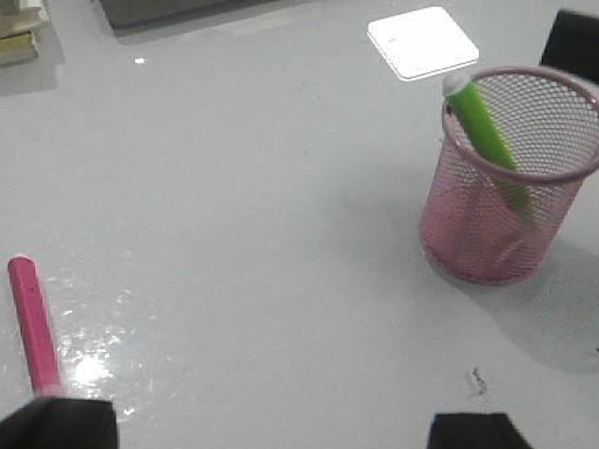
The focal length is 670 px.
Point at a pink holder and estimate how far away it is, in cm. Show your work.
Pixel: (490, 242)
Edge pixels: (445, 135), (566, 211)
Size in the image = √((566 − 445)² + (211 − 135)²) = 143 px
Physical size ≈ 7.9 cm
Distance from the camera = focal length × physical size / size in the image = 670 × 7.9 / 143 = 37.0 cm
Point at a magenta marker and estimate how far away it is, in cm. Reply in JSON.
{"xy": [23, 272], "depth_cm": 40.7}
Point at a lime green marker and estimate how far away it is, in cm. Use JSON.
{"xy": [463, 96], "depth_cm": 34.6}
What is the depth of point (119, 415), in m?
0.371
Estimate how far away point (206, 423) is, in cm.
36.9
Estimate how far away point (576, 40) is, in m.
0.284
